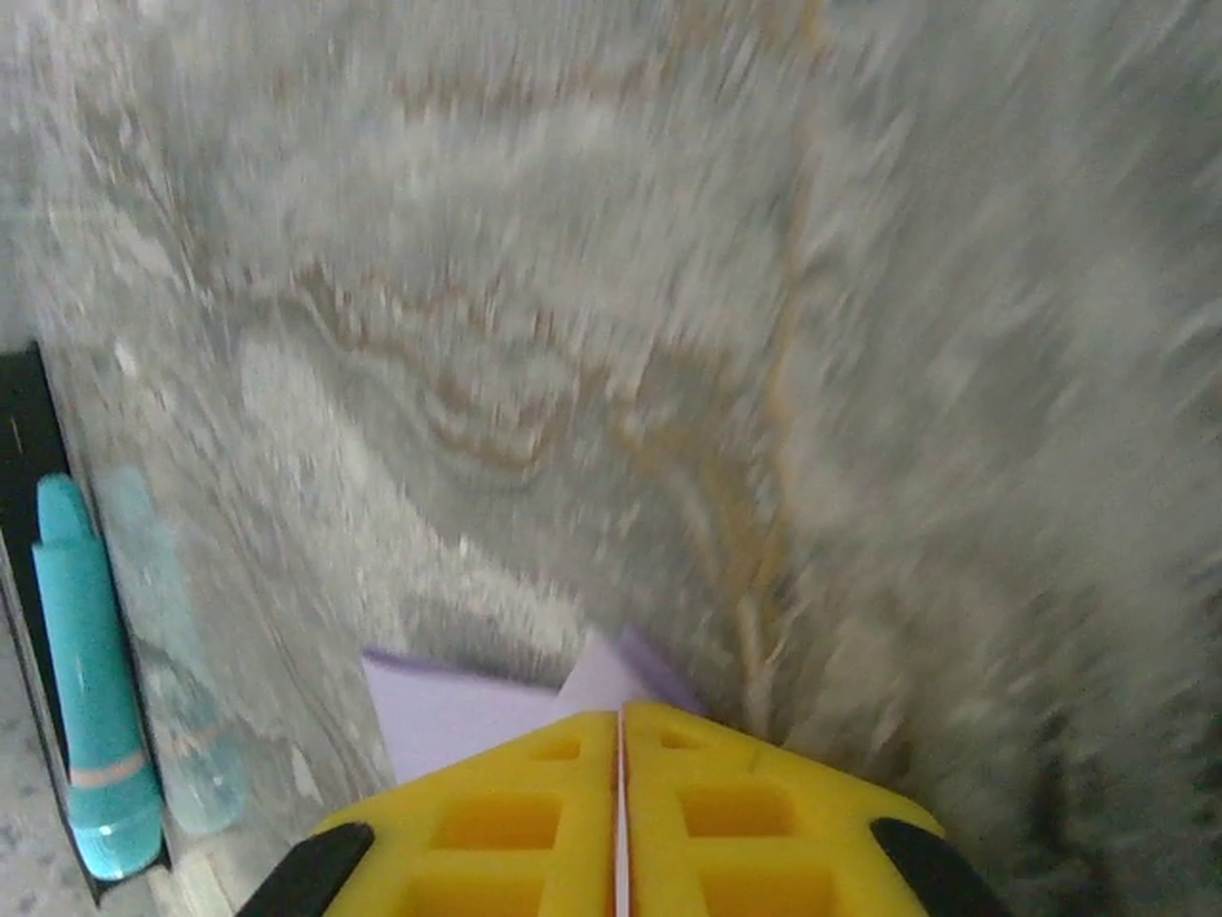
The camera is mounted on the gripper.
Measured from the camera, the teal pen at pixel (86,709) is 41.6cm away.
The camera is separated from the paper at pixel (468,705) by 13.3cm.
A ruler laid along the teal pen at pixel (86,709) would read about 23.9cm.
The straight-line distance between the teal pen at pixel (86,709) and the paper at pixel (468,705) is 40.4cm.
